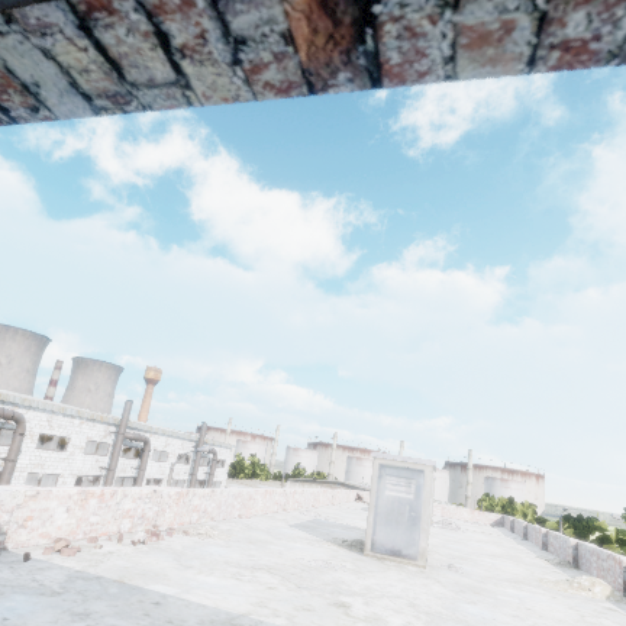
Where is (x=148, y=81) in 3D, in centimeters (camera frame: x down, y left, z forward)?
(-34, 25, 71)

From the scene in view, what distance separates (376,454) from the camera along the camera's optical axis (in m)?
11.0

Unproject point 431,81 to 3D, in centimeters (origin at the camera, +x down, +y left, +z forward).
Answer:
(-31, -16, 64)

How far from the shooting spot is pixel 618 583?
36.4ft

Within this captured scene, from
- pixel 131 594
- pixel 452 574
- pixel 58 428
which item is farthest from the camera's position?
pixel 58 428

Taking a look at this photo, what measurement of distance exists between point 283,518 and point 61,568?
415 inches

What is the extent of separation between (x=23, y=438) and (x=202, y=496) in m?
23.4

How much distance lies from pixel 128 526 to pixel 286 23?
9.73m

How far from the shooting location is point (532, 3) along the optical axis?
20.9 inches

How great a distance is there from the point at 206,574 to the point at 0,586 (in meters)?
2.72

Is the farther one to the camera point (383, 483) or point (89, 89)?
point (383, 483)

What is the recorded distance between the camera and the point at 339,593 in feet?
22.1

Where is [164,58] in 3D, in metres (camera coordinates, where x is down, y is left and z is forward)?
(-0.35, 0.21, 0.66)

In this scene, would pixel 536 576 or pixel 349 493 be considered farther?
pixel 349 493

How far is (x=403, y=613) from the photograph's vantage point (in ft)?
20.4

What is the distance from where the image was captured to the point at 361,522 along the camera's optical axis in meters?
18.2

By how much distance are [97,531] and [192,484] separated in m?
42.3

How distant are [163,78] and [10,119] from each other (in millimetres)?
350

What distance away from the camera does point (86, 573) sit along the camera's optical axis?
5611mm

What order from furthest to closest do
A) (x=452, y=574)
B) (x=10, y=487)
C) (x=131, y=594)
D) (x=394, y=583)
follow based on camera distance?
1. (x=452, y=574)
2. (x=394, y=583)
3. (x=10, y=487)
4. (x=131, y=594)

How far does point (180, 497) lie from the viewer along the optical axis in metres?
9.89

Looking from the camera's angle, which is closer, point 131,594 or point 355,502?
point 131,594

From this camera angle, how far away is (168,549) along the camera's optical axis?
7.68 meters
